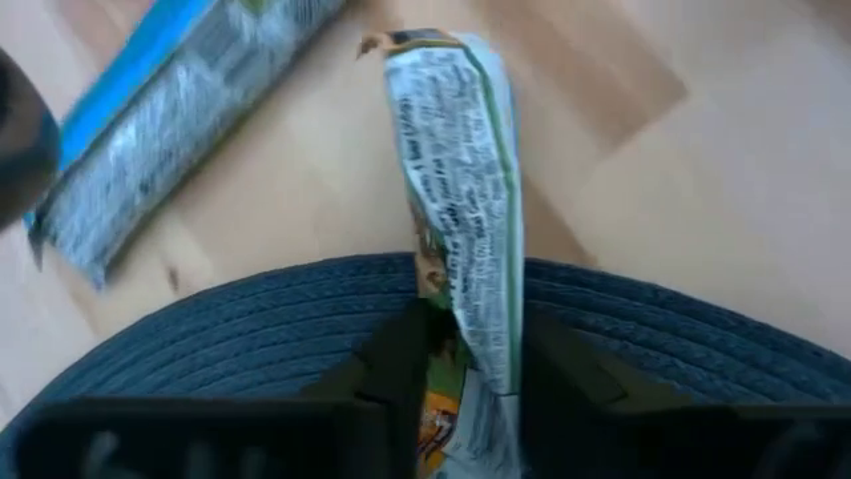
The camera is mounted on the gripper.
From the camera's perspective on the wrist, up or down to point at the white-and-green Granola Bar at x=462, y=226? Reply in plain English. In image space, the end effector points at the white-and-green Granola Bar at x=462, y=226 after moving up.
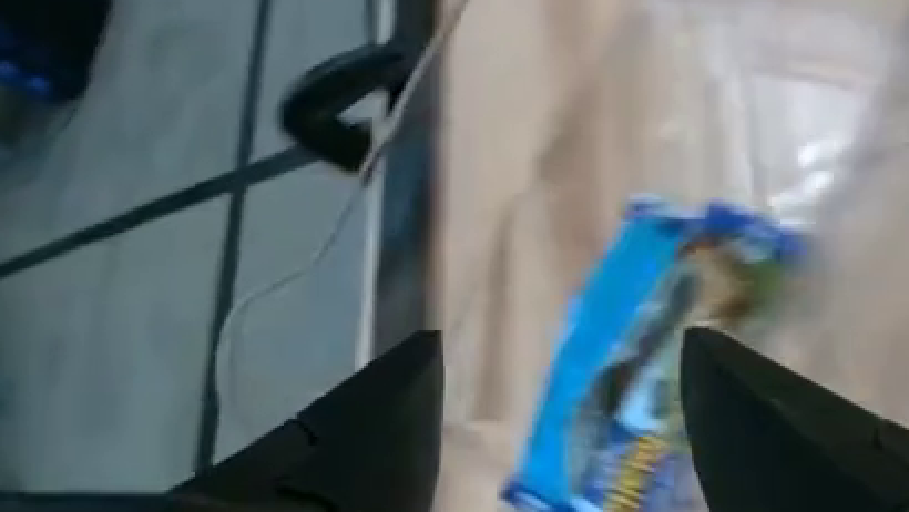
From the camera's perspective on the wrist, up or down to point at the blue bar at x=659, y=377? Reply in plain English. In image space, the end effector points at the blue bar at x=659, y=377 after moving down.
